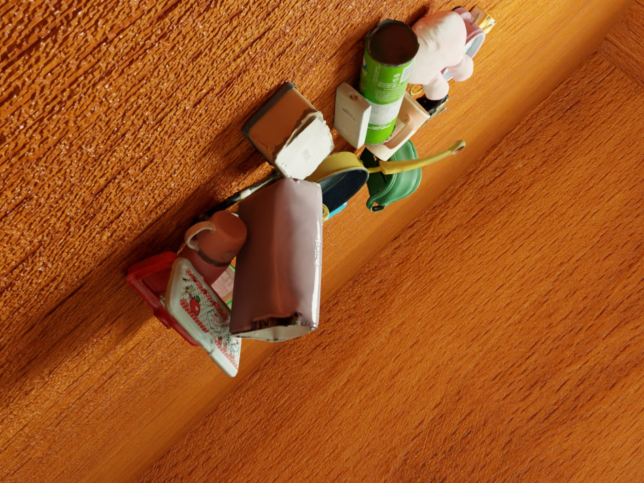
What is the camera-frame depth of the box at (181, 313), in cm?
83.9
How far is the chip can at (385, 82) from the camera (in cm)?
90.0
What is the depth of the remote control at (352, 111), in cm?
92.5
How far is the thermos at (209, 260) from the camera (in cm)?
88.0
